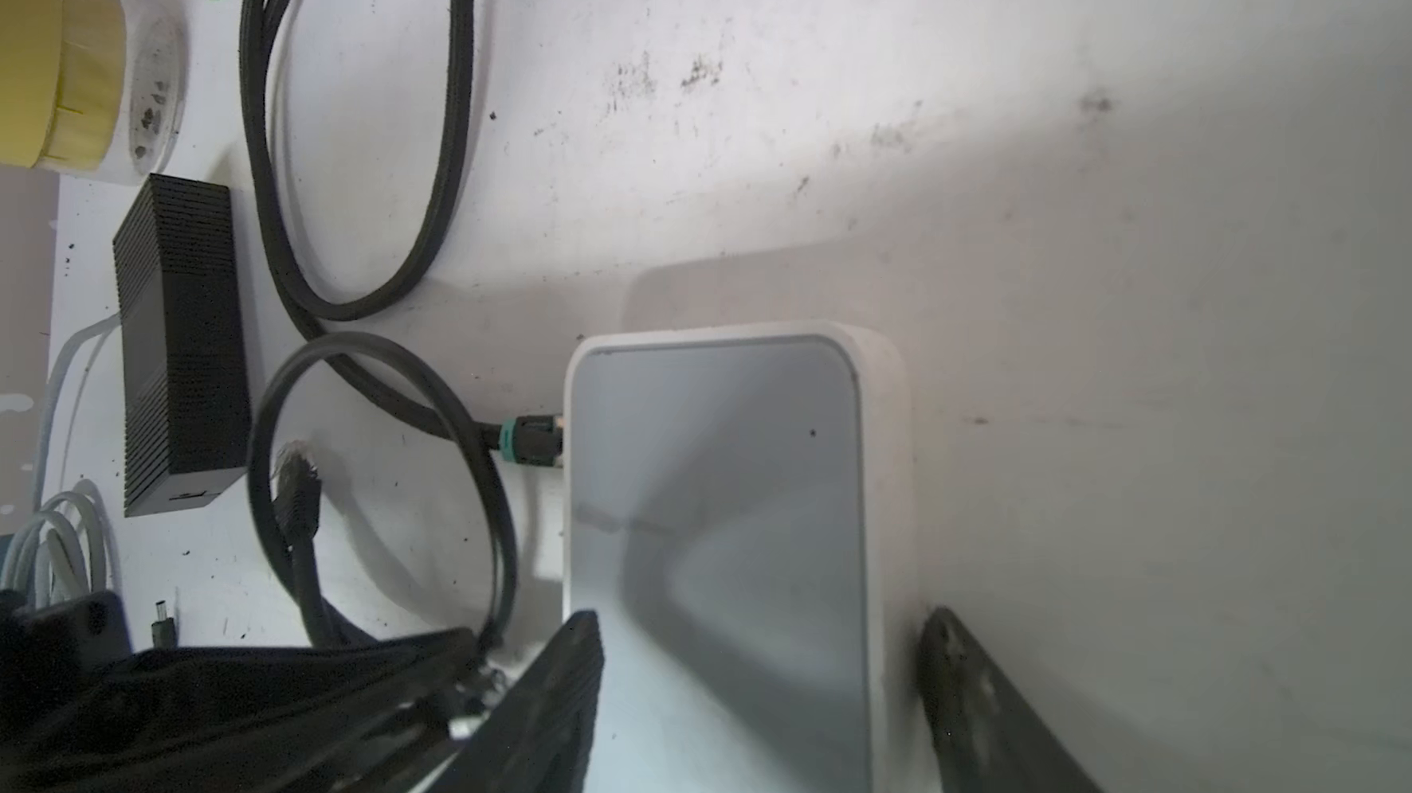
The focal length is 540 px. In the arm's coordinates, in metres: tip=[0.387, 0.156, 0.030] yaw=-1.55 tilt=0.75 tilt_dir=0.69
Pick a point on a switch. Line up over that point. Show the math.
Switch: pixel (719, 491)
Spot straight below the gripper: (759, 638)
Gap right in the image ≈ -0.004 m
Gap up in the image ≈ 0.024 m
Image right, in the arm's axes = (cos(yaw), sin(yaw)) = (cos(-1.55), sin(-1.55)) = (0.021, -1.000)
Image up, in the arm's axes = (-sin(yaw), cos(yaw)) = (1.000, 0.021)
Move = gap right × image right + gap up × image up = -0.004 × (0.021, -1.000) + 0.024 × (1.000, 0.021) = (0.024, 0.005) m
Target = tip + move = (0.387, 0.156) + (0.024, 0.005) = (0.411, 0.161) m
Length of the move = √(0.024² + 0.005²) = 0.025 m
Lined up before the move (within 0.02 m)? 0.025 ≥ 0.02, so no
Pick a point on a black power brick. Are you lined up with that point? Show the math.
Black power brick: pixel (182, 341)
Spot straight below the gripper: (759, 638)
Gap right in the image ≈ -0.294 m
Gap up in the image ≈ 0.062 m
Image right, in the arm's axes = (cos(yaw), sin(yaw)) = (cos(-1.55), sin(-1.55)) = (0.021, -1.000)
Image up, in the arm's axes = (-sin(yaw), cos(yaw)) = (1.000, 0.021)
Move = gap right × image right + gap up × image up = -0.294 × (0.021, -1.000) + 0.062 × (1.000, 0.021) = (0.056, 0.295) m
Target = tip + move = (0.387, 0.156) + (0.056, 0.295) = (0.443, 0.451) m
Length of the move = √(0.056² + 0.295²) = 0.300 m
Lined up (within 0.02 m)? 0.300 ≥ 0.02, so no
